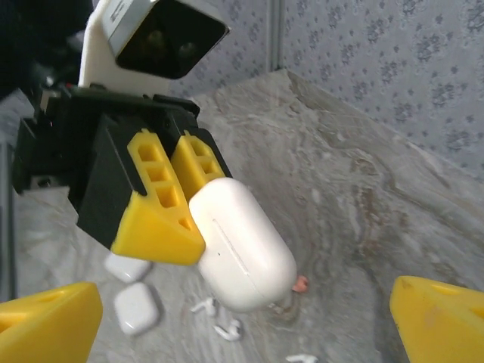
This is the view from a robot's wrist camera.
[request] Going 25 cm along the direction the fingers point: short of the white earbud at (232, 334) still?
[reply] nope
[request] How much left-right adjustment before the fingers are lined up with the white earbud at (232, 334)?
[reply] left by 1.4 cm
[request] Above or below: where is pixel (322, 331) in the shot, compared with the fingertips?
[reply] below
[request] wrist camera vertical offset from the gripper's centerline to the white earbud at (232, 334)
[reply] down by 23.3 cm
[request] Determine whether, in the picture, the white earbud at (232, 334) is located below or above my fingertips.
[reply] below
